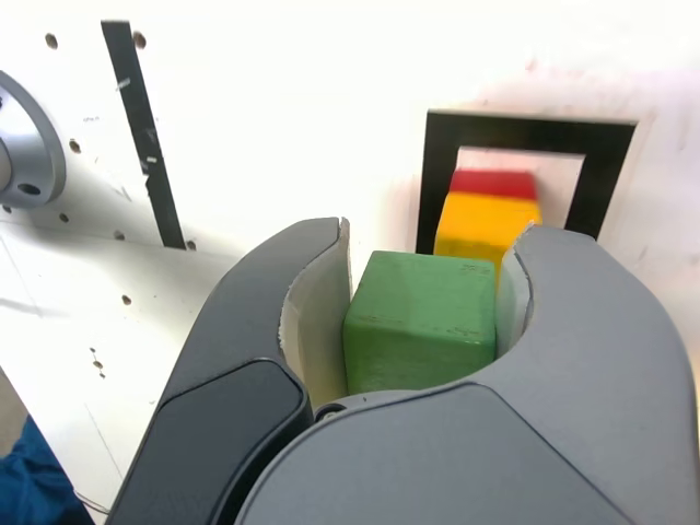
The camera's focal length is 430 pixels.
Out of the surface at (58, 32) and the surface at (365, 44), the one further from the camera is the surface at (58, 32).
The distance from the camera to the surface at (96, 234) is 33.7 cm.
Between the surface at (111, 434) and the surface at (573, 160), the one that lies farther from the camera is the surface at (111, 434).
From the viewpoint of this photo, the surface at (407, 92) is 21.8 cm away.
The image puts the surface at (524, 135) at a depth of 21.3 cm.
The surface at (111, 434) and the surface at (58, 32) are 44.6 cm apart.
